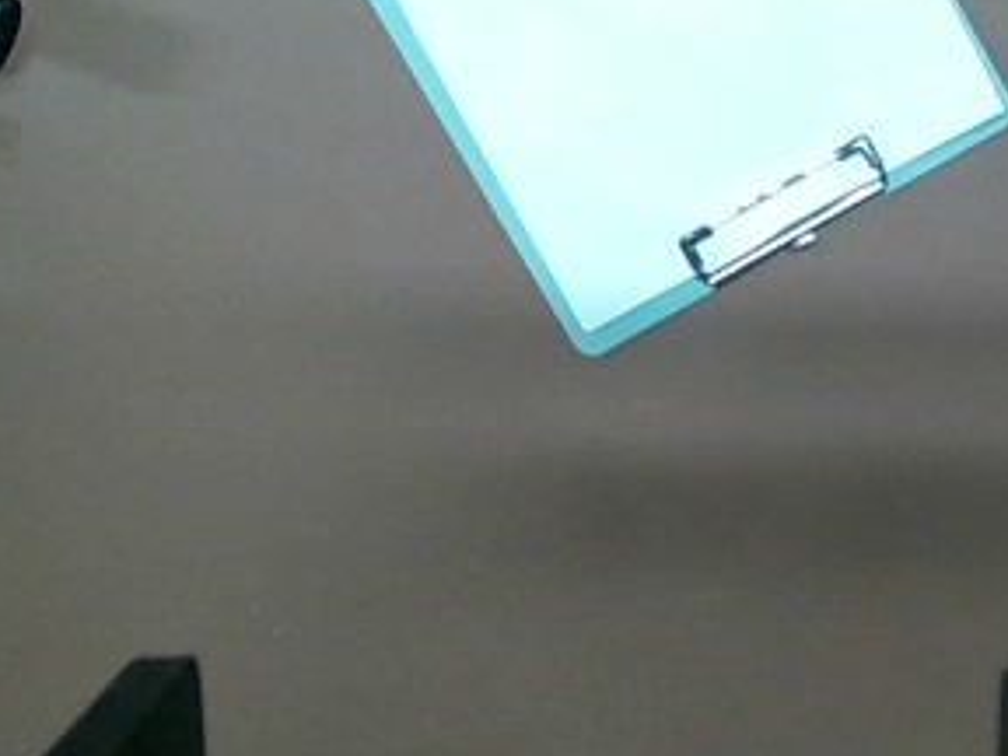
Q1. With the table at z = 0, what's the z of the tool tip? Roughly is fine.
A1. 442 mm

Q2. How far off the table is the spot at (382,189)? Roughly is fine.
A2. 0 mm

